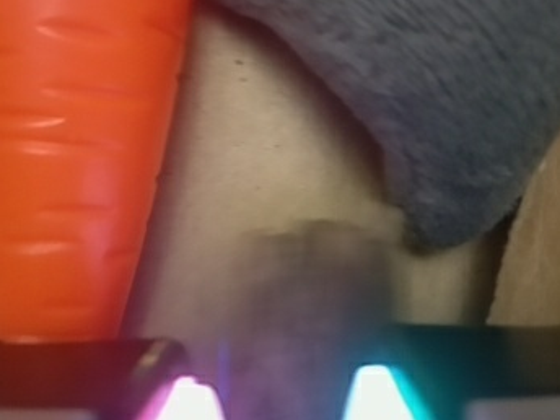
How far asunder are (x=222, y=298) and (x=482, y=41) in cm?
5.1

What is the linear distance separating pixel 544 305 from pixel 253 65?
58mm

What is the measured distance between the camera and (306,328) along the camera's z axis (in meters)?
0.08

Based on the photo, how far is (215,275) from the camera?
0.272 ft

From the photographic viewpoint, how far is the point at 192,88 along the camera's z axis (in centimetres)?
8.2

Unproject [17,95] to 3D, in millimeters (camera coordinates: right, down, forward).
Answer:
(-30, -13, 58)

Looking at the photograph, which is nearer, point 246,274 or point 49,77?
point 49,77

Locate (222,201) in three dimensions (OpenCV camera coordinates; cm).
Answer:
(-0.9, -0.1, 8.3)

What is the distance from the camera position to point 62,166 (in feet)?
0.20

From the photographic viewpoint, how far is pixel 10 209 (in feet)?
0.20

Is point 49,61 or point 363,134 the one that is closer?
point 49,61

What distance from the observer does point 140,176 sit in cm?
6.6

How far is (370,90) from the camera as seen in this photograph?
0.06 m

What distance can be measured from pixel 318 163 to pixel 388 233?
0.050ft

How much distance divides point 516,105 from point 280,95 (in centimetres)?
3.7

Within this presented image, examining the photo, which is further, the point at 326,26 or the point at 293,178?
the point at 293,178

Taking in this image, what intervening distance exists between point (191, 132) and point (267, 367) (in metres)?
0.04

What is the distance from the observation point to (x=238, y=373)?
0.08m

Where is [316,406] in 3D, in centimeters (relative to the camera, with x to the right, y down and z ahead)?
(0.5, 2.9, 8.1)

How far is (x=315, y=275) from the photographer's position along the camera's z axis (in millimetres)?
80

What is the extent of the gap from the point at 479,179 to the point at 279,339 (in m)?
0.04
